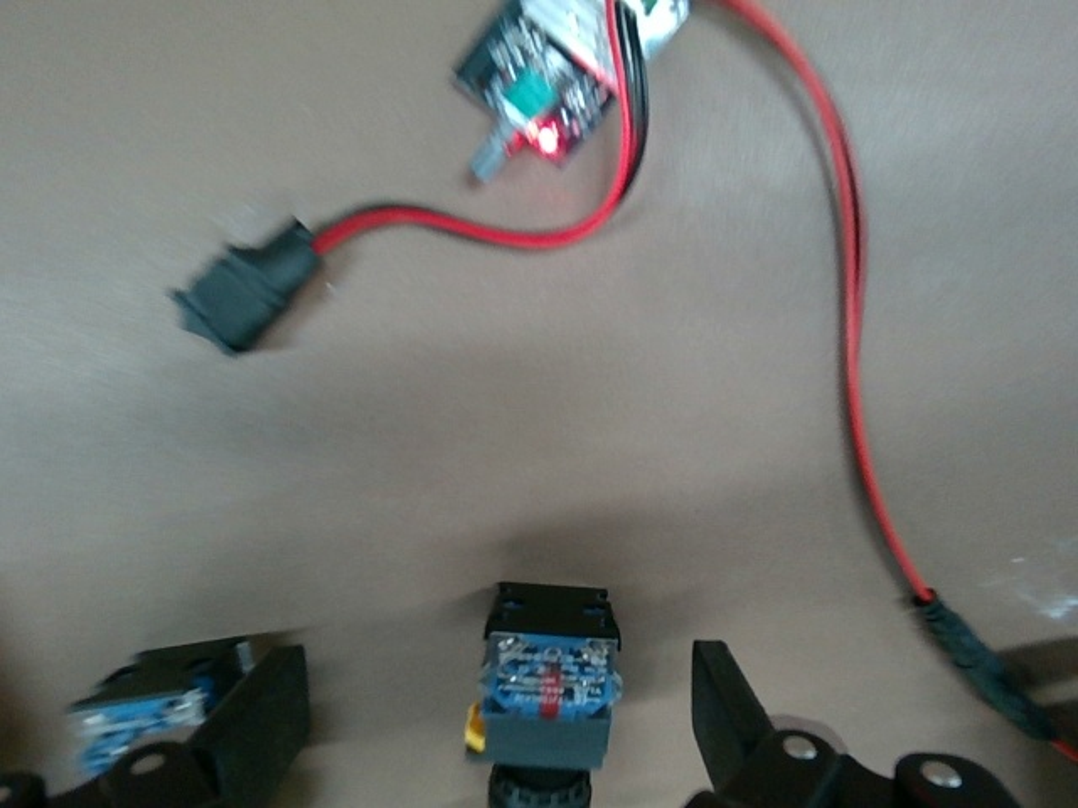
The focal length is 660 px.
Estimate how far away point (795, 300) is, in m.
0.17
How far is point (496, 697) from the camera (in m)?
0.17
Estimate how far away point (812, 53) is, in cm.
16.4
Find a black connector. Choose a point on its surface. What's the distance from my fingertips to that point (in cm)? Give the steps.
Where the fingertips would meet: at (503, 657), depth ≈ 16.4 cm
Black connector: at (248, 287), depth ≈ 16.3 cm
Ahead = object depth - fingertip depth = 16.3 - 16.4 = -0.1 cm
Right of the fingertips ≈ -6.4 cm
Down from the fingertips ≈ -9.4 cm
Straight-line distance = √(ahead² + right² + down²) = √((-0.1)² + (-6.4)² + (-9.4)²) = 11.4 cm
